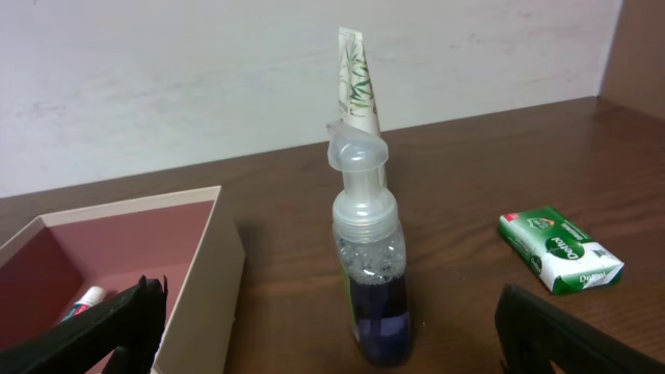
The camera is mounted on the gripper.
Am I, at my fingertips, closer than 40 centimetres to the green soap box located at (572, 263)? yes
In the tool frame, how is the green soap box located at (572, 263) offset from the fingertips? right 19.7 centimetres / down 10.0 centimetres / forward 15.2 centimetres
